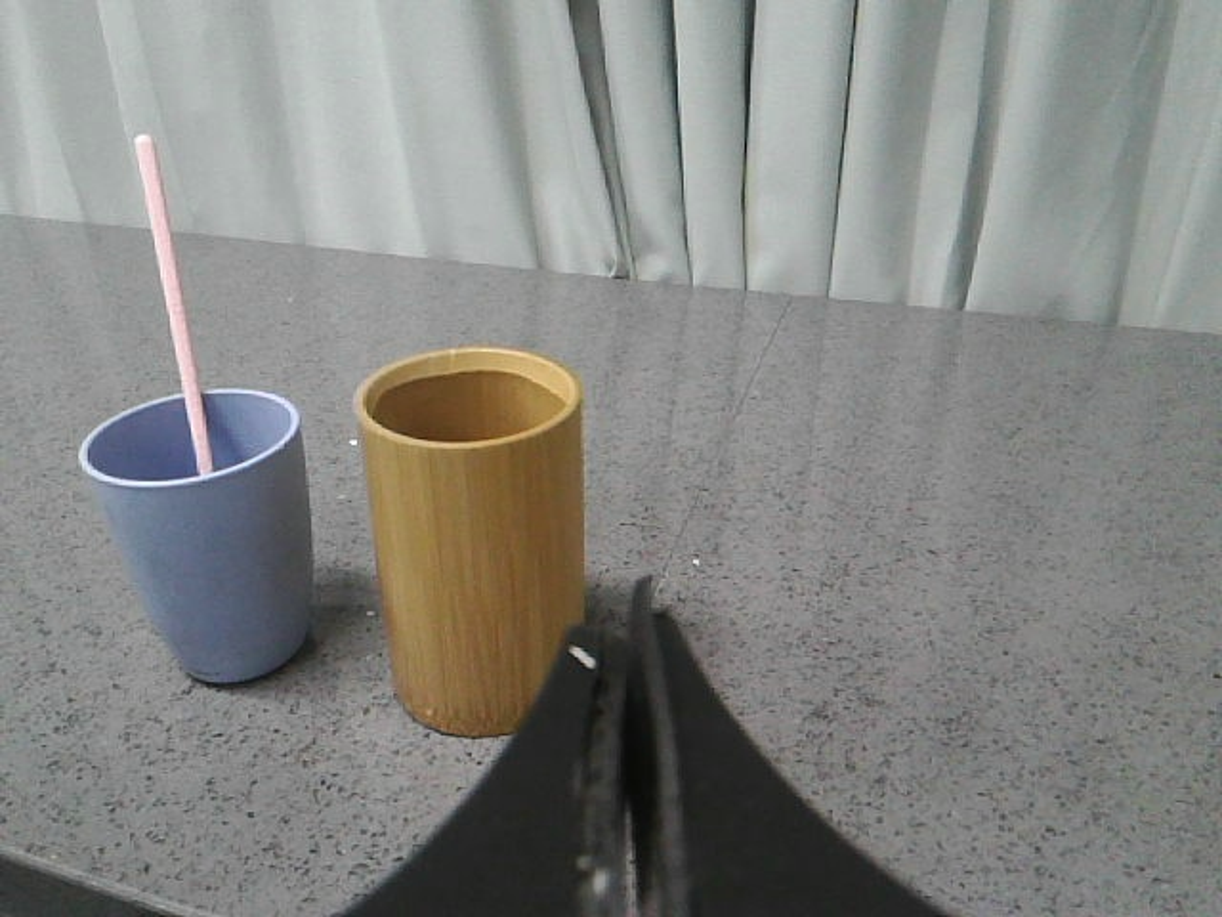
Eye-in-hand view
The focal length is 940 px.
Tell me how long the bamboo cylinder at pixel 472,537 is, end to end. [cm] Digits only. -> 15.1
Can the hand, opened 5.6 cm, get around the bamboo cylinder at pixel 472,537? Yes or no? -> no
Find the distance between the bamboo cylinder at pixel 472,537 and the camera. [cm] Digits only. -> 32.3
